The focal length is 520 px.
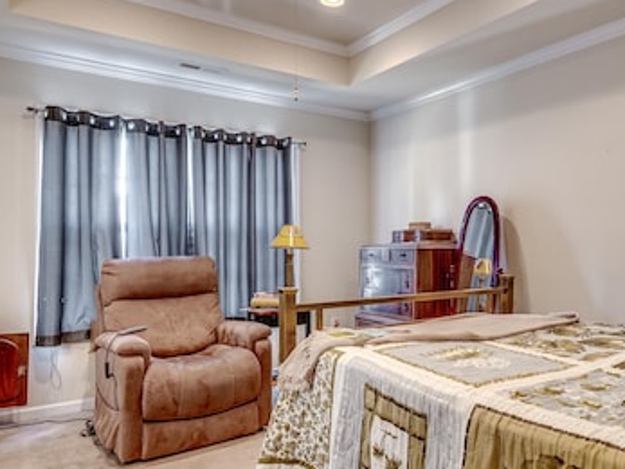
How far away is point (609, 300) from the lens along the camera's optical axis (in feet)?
9.74

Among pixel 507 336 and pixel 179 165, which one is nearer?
pixel 507 336

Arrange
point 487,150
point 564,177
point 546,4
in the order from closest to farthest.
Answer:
1. point 546,4
2. point 564,177
3. point 487,150

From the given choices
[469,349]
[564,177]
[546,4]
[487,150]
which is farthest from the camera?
[487,150]

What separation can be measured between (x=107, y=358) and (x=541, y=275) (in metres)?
2.79

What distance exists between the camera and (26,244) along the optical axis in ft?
12.7

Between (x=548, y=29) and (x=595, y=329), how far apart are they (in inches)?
73.7

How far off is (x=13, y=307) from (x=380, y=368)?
307 centimetres

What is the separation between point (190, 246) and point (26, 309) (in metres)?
1.13

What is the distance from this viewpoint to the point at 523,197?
354 cm

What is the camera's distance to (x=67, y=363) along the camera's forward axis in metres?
3.96

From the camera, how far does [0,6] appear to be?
10.3ft

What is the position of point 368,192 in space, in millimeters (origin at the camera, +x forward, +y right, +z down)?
(5165, 586, -425)

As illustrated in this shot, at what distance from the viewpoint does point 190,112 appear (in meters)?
4.35

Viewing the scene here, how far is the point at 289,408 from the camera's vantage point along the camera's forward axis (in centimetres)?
206

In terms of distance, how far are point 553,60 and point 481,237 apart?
1.34 metres

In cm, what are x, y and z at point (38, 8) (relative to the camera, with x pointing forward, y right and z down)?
(327, -154, -130)

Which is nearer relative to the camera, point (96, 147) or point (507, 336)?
point (507, 336)

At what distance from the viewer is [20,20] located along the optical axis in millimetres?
3294

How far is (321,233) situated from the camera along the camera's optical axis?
4.94 meters

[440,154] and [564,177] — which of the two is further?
[440,154]

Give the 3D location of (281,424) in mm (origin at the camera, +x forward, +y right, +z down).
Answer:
(2080, -104, 741)

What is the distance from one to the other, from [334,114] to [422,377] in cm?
382
